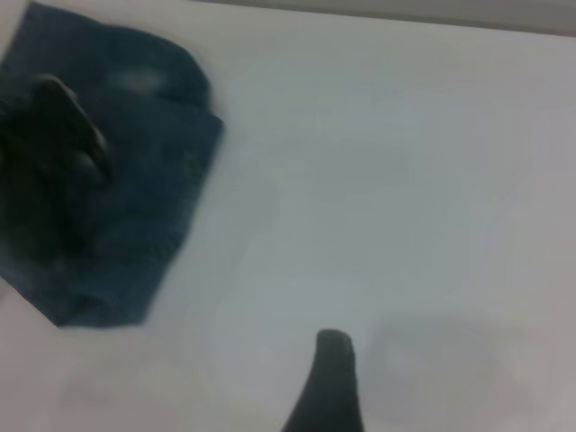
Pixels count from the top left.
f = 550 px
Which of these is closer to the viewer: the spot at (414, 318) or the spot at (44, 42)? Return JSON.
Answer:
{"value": "spot at (414, 318)"}
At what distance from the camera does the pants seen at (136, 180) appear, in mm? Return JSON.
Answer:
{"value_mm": 535}
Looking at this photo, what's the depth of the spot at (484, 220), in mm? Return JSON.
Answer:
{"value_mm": 540}
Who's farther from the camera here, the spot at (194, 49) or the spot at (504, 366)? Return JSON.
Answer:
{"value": "spot at (194, 49)"}
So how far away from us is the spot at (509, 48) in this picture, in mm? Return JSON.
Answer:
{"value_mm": 581}
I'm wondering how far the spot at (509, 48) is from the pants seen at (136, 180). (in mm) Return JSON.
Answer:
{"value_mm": 409}
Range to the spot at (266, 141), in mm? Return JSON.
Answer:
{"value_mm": 575}
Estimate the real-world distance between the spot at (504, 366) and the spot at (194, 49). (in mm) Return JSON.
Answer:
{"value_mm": 452}
